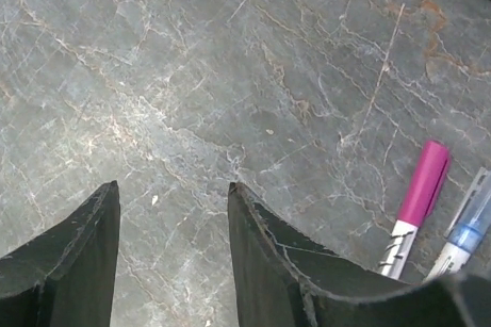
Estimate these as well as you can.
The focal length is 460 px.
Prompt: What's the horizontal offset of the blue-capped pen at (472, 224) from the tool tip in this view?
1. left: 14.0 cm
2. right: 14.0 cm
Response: 2

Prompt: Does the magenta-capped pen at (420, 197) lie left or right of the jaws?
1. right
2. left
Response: 1

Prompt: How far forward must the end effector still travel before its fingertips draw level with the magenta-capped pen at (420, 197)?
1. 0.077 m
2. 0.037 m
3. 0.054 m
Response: 2

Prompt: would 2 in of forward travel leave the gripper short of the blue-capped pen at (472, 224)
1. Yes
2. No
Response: 2

